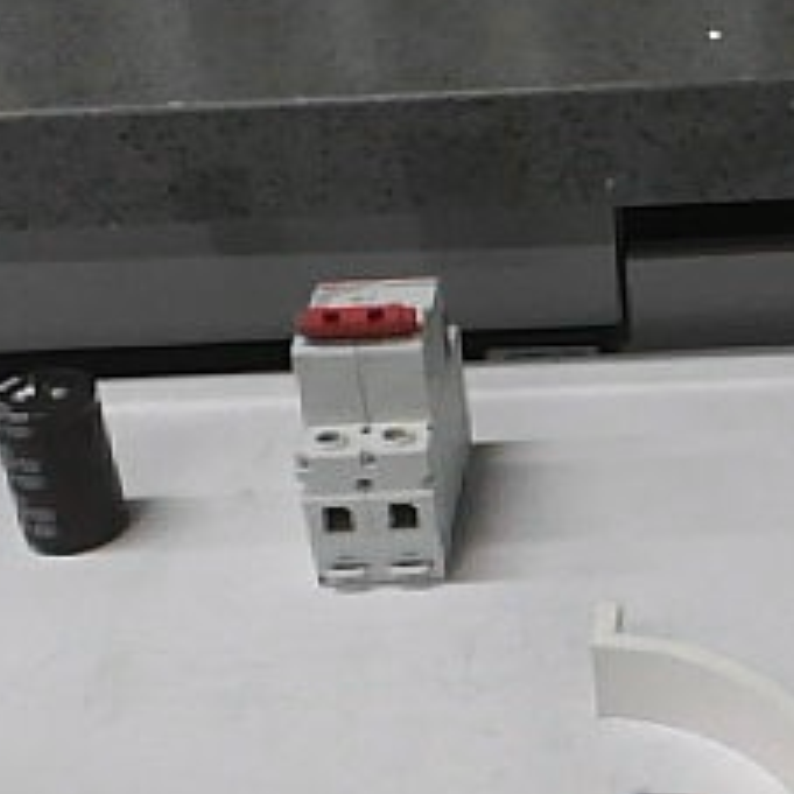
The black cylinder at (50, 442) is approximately 2.8 centimetres in width.
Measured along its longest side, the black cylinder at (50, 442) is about 5.2 centimetres.
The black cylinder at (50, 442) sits 47.1 centimetres from the camera.
